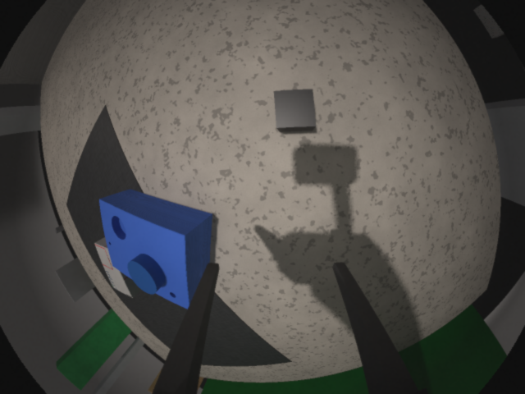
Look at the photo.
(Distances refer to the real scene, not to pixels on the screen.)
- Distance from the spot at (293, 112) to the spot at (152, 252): 15.5 centimeters
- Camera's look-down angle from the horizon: 72 deg
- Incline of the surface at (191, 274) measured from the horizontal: 90 deg
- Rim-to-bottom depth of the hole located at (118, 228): 1.1 centimeters
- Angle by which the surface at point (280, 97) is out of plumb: 90 deg
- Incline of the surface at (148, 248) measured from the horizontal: 0 deg
